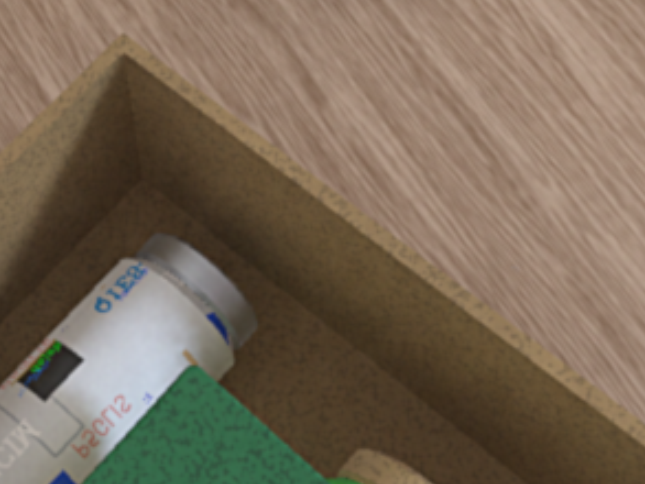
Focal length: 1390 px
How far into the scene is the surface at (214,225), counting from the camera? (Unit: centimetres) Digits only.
62.6

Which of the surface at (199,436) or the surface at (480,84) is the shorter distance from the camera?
surface at (199,436)

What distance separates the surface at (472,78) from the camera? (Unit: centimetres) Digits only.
68.0

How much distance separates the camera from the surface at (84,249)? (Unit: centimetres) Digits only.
63.2

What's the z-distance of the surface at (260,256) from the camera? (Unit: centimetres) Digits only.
61.5

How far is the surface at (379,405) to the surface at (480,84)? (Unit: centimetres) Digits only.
16.8

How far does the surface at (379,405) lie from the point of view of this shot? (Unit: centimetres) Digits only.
61.2

